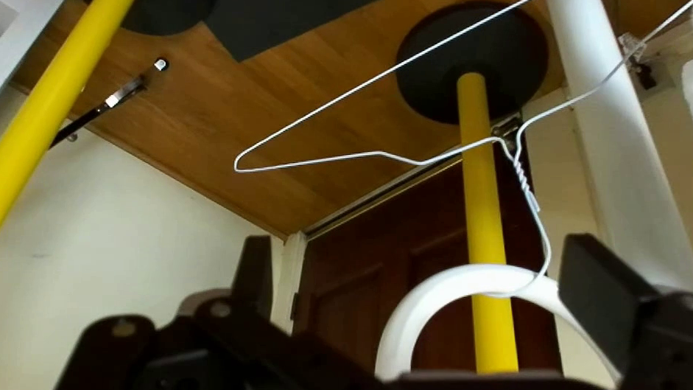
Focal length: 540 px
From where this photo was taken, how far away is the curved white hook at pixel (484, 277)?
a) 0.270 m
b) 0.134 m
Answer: a
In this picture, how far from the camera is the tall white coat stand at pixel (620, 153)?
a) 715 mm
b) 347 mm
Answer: b
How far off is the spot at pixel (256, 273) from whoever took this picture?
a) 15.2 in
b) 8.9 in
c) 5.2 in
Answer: c
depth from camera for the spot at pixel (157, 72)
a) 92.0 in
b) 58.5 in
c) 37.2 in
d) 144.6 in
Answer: b
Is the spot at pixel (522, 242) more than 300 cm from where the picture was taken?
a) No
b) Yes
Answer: a
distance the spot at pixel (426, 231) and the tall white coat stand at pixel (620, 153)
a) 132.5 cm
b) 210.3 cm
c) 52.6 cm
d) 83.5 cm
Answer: a
